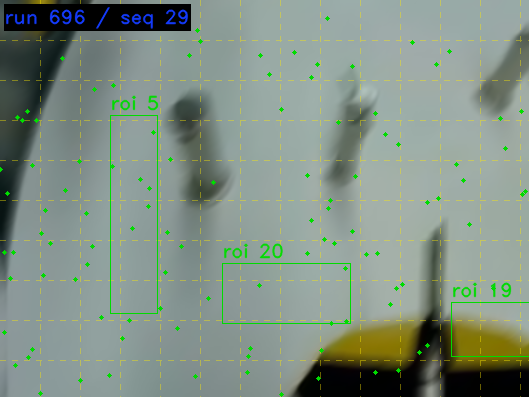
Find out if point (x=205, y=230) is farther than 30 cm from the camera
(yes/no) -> No.
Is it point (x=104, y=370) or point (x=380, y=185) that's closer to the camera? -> Point (x=104, y=370).
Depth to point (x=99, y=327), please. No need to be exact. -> 21 cm.
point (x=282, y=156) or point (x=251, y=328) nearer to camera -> Point (x=251, y=328).
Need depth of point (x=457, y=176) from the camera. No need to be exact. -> 24 cm.
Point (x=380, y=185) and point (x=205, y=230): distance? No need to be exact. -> 10 cm.
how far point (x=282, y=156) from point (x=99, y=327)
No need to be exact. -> 15 cm.
